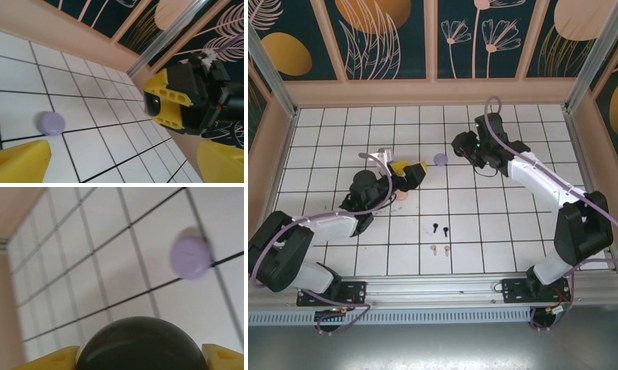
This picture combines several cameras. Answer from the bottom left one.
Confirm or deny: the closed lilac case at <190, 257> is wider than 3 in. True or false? False.
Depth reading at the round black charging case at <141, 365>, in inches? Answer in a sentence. The distance from the camera to the round black charging case at <141, 365> comes out to 2.9 in.
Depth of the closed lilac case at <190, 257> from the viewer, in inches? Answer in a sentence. The photo places the closed lilac case at <190, 257> at a depth of 9.8 in.
